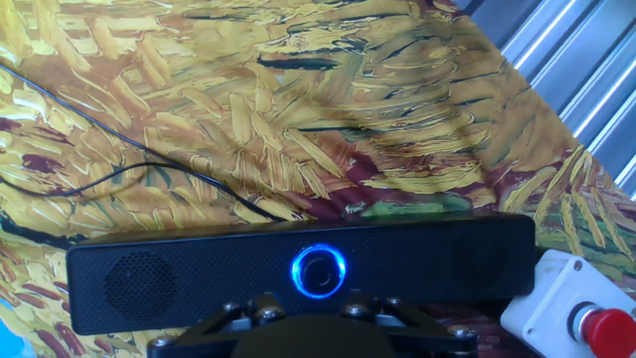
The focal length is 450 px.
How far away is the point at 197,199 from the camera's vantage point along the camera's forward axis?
347 millimetres

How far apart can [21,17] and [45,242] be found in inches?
6.53

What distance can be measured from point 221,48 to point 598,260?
371 millimetres

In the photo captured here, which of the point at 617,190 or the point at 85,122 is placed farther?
the point at 617,190

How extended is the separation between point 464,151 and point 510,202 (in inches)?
2.37

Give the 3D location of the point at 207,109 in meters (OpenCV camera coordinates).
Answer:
(-0.089, -0.051, 0.349)

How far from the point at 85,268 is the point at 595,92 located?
1.417ft

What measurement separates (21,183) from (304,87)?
0.222 meters

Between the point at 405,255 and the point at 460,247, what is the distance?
4.0 centimetres

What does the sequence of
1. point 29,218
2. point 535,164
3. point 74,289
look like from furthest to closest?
1. point 535,164
2. point 29,218
3. point 74,289

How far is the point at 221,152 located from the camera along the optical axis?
35.0 centimetres

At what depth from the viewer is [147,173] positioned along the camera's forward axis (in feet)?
1.121

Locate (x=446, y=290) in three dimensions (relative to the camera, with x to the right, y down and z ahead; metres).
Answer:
(0.089, 0.082, 0.320)

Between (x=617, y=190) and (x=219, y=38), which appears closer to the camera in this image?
(x=219, y=38)

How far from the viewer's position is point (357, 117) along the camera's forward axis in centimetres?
36.6

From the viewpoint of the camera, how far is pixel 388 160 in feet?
1.210

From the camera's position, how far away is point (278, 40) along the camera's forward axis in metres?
0.357

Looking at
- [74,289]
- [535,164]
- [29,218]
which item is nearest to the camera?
[74,289]

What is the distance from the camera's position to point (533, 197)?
390mm

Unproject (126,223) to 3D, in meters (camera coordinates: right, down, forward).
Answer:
(-0.147, 0.036, 0.339)

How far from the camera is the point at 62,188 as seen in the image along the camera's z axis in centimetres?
33.3

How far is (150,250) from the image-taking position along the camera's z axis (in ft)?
0.960

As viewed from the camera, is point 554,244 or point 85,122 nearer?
point 85,122
